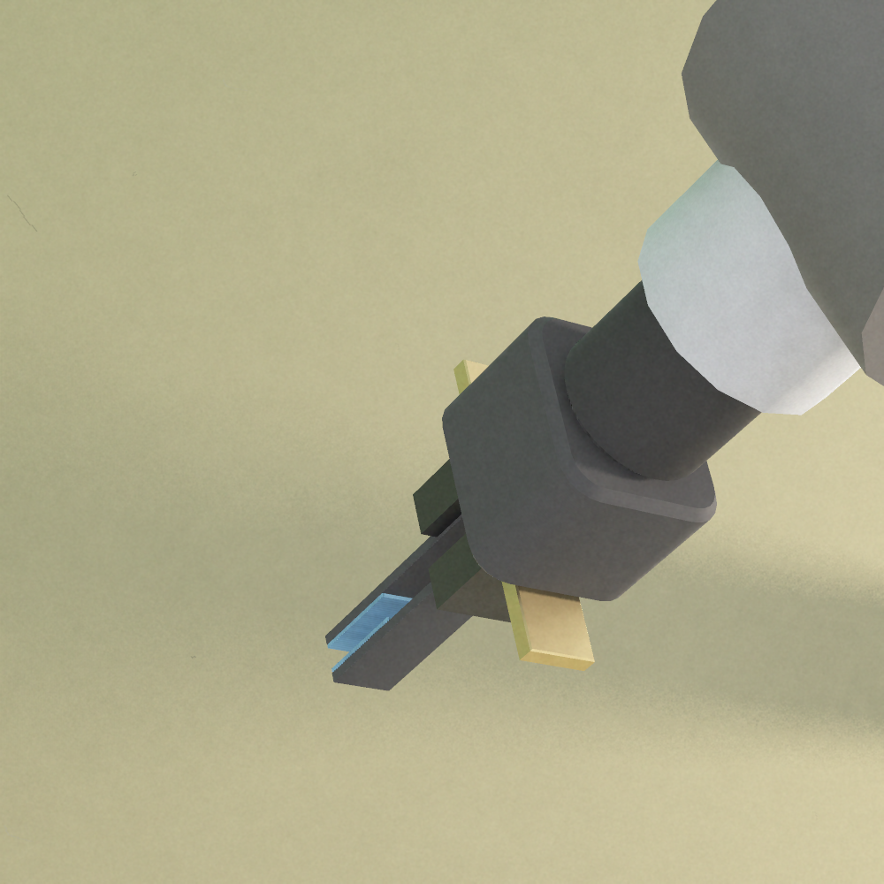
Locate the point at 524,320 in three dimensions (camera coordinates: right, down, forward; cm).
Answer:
(3.9, -5.7, 126.4)

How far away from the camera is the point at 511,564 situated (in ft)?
2.338

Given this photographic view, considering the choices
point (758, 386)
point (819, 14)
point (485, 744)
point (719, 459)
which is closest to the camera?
point (819, 14)

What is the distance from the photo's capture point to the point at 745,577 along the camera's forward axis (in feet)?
3.872

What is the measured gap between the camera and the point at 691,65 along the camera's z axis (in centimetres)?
64.9

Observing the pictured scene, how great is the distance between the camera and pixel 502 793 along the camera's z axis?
1.117 metres

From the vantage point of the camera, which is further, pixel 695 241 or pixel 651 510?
pixel 651 510

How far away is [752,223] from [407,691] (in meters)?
0.537

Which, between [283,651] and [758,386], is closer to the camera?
[758,386]

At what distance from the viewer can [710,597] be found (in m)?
1.174

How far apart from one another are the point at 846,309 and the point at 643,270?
0.074 meters

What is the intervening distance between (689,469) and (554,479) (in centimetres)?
3.7

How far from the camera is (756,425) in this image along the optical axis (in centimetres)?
122.9

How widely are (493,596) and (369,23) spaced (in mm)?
685

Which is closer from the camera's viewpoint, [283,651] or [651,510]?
[651,510]

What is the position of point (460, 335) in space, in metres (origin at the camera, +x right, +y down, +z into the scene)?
(0.008, -0.050, 1.259)

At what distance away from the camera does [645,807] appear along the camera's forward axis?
1114 millimetres

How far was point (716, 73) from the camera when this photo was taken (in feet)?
2.099

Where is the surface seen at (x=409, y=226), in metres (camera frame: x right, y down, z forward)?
(-0.016, -0.104, 1.297)

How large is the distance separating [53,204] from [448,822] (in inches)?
15.20

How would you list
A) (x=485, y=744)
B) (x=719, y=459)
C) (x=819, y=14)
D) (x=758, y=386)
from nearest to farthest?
(x=819, y=14) < (x=758, y=386) < (x=485, y=744) < (x=719, y=459)

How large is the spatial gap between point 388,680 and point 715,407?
0.167 m

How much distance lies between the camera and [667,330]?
0.662 meters
